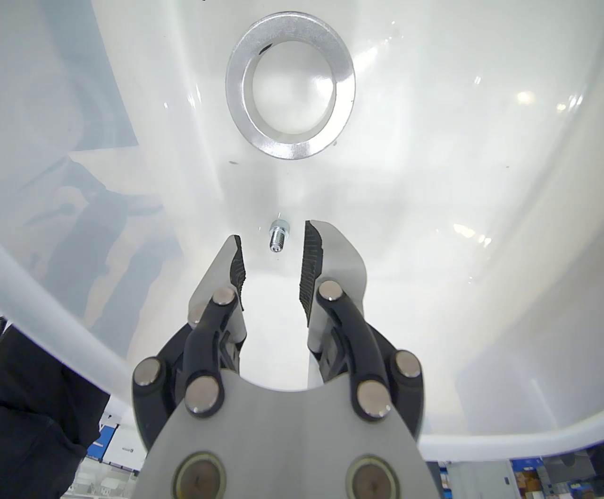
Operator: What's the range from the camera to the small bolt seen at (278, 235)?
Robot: 0.139 metres
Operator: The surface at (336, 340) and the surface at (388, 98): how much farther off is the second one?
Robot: 0.021 metres
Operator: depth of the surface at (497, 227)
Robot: 0.128 metres
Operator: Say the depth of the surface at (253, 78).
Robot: 0.096 metres
